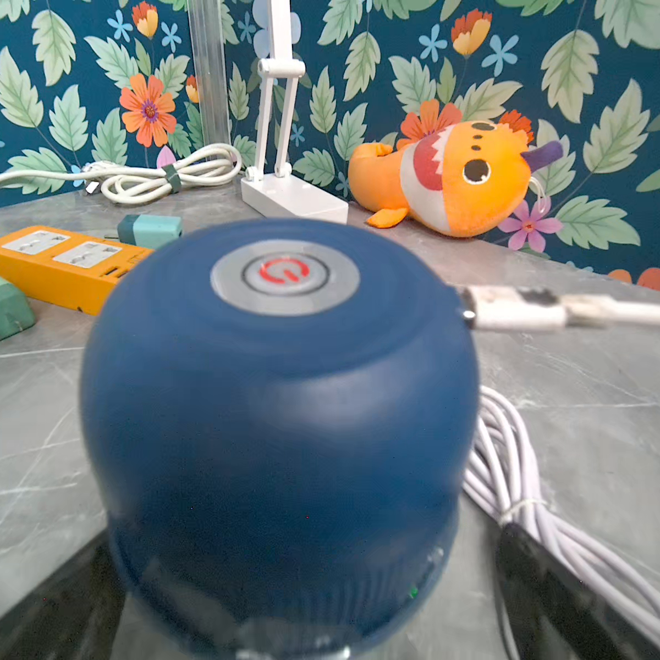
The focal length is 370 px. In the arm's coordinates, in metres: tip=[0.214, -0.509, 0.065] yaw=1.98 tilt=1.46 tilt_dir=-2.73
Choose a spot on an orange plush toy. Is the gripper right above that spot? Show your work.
Orange plush toy: pixel (455, 175)
Spot straight below the gripper: (314, 632)
Gap right in the picture ≈ 0.128 m
Gap up in the picture ≈ 0.317 m
Picture right, in the arm's axes = (cos(yaw), sin(yaw)) = (cos(1.98), sin(1.98)) = (-0.398, 0.917)
Picture up, in the arm's axes = (-sin(yaw), cos(yaw)) = (-0.917, -0.398)
Move = gap right * picture right + gap up * picture up = 0.128 * (-0.398, 0.917) + 0.317 * (-0.917, -0.398) = (-0.342, -0.009) m
New position = tip + move = (0.214, -0.509) + (-0.342, -0.009) = (-0.128, -0.518) m
Distance to move = sqrt((-0.342)^2 + (-0.009)^2) = 0.342 m
Lined up (within 0.02 m)? 0.342 >= 0.02, so no
